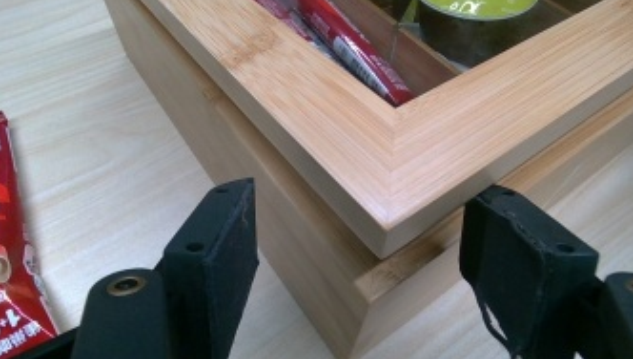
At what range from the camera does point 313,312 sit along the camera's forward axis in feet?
0.510

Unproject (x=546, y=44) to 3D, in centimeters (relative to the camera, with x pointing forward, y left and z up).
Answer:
(10.2, -5.7, 3.3)

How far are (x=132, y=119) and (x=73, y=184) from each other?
0.048 metres

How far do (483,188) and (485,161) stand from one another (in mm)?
10

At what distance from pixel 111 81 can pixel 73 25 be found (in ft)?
0.222

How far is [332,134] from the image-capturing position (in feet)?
0.281

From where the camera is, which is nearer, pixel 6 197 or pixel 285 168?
pixel 285 168

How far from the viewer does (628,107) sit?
141mm

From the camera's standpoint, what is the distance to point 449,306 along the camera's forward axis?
17.5 cm

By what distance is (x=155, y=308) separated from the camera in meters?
0.062

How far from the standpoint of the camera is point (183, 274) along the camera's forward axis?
70 millimetres

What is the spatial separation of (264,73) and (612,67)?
0.083 meters

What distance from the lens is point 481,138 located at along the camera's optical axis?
0.085m

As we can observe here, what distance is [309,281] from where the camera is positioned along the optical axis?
14.0 cm

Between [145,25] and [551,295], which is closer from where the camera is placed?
[551,295]

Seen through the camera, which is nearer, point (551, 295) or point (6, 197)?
point (551, 295)

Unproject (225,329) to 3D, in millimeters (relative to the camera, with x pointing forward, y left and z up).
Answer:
(77, 17, -28)

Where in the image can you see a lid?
(418, 144)
